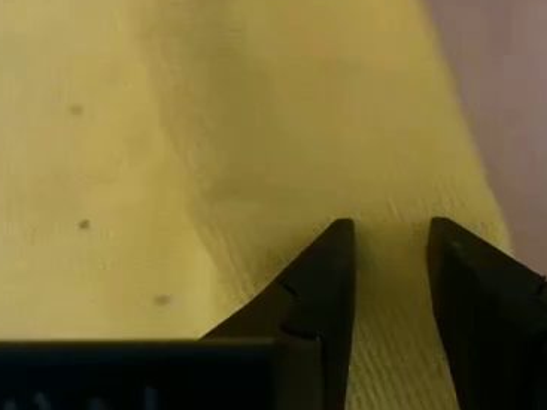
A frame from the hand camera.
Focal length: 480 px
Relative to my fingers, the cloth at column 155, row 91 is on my left.
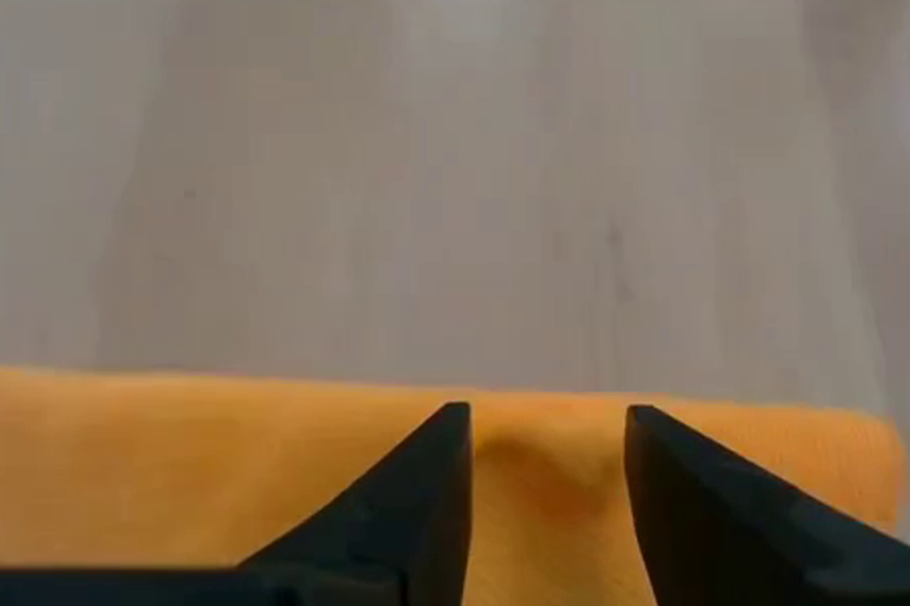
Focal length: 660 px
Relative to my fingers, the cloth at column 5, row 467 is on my left.
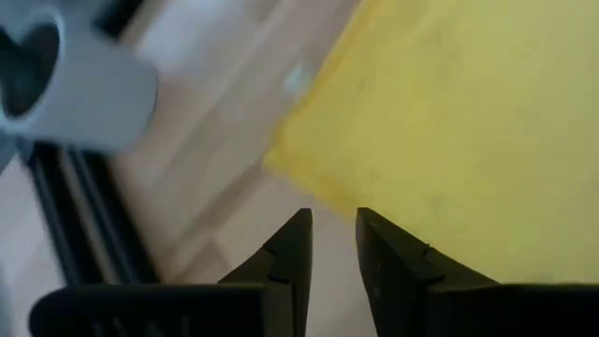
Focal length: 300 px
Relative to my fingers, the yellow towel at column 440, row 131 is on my right.
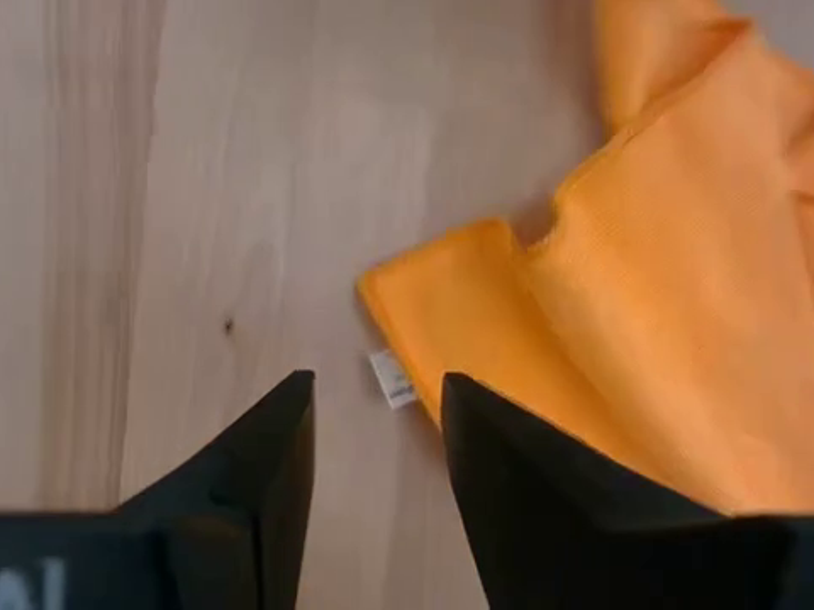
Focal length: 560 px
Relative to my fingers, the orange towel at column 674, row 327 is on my right.
